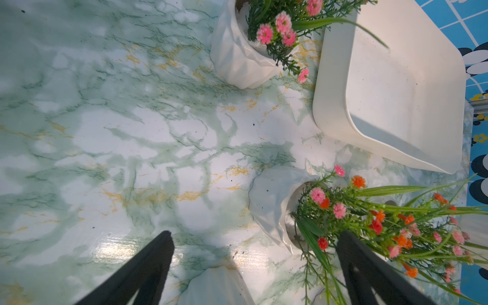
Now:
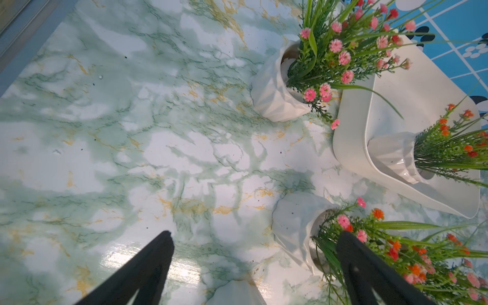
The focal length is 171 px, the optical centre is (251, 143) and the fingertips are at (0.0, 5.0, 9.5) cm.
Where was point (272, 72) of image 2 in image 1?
[227, 18]
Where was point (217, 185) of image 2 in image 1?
[178, 168]
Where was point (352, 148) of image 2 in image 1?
[333, 112]
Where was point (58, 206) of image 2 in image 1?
out of view
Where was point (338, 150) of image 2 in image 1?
[319, 116]
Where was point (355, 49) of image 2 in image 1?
out of view
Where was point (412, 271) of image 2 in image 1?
[398, 242]
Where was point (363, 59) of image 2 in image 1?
out of view
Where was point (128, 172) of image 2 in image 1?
[56, 165]
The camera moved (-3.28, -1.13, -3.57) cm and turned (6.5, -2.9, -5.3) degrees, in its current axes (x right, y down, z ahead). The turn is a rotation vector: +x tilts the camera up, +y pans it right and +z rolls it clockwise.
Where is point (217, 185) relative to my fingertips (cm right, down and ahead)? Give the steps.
Same point in image 1: (178, 168)
Lens distortion: small
Without the rotation = (178, 168) rotated by (-6.5, 2.9, 5.3) degrees = (184, 181)
Parallax in x = 184 - 217 = -33 px
Pixels from centre = 184 - 251 = -67 px
Depth = (focal length × move right - pixels from centre × move ahead) / parallax = (171 × (-3.28) - (-67) × (-3.57)) / (-33) = (-560.88 - 239.19) / (-33) = -800.07 / (-33) = 24.2 cm
Right of the camera ≈ -4.9 cm
Down from the camera ≈ 5.5 cm
Offset = (right, down, depth) - fingertips = (-4.9, 5.5, 24.2) - (0.0, 5.0, 9.5) = (-4.9, 0.5, 14.7) cm
Would closing now pinch that exact spot? no
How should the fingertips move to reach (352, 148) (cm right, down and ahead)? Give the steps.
Same point in image 1: (333, 112)
Lens distortion: small, but non-square pixels can throw off triangulation
Estimated depth ≈ 27.0 cm
Right of the camera ≈ 15.8 cm
Down from the camera ≈ 0.7 cm
Offset = (right, down, depth) - fingertips = (15.8, 0.7, 27.0) - (0.0, 5.0, 9.5) = (15.8, -4.3, 17.5) cm
Would closing now pinch that exact spot? no
